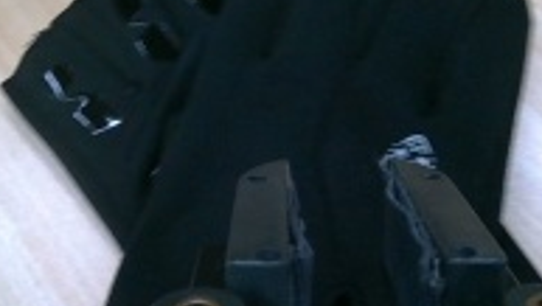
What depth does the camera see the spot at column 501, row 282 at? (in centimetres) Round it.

7 centimetres

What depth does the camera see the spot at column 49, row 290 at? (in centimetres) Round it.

19 centimetres

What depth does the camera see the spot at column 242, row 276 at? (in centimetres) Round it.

7 centimetres

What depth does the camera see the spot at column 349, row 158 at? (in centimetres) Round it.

17 centimetres

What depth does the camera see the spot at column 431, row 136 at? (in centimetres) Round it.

17 centimetres

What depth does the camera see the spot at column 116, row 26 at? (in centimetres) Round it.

21 centimetres

